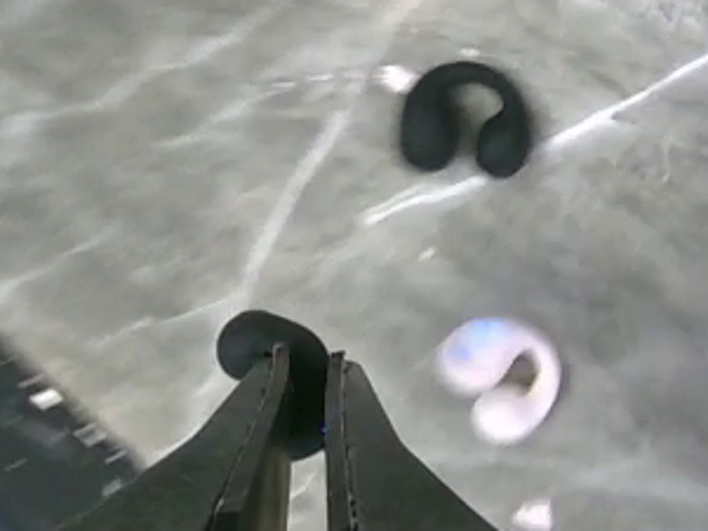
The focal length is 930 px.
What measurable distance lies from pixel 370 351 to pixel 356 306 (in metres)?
0.01

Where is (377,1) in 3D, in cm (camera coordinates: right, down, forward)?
(0.5, -5.3, 18.5)

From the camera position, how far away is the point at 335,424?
11.2 cm

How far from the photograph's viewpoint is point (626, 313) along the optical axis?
19.2 cm

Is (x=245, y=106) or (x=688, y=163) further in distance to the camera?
(x=245, y=106)

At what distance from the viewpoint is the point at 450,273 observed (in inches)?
7.97

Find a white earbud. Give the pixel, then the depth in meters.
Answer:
(502, 377), 0.200 meters

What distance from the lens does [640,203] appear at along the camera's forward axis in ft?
0.60

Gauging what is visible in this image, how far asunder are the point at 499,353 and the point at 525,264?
20 millimetres

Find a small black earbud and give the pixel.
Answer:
(266, 344)

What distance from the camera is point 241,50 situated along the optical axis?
19.9 cm

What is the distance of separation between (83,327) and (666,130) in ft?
0.51

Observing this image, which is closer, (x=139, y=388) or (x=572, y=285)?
(x=572, y=285)

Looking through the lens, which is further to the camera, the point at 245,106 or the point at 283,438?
the point at 245,106

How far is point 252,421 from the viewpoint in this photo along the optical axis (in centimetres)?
11.2

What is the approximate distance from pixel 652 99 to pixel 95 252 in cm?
13.9

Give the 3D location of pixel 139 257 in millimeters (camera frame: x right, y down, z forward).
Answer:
(-53, -2, 230)

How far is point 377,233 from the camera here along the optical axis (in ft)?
0.67

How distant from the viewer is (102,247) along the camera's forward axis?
0.23 metres
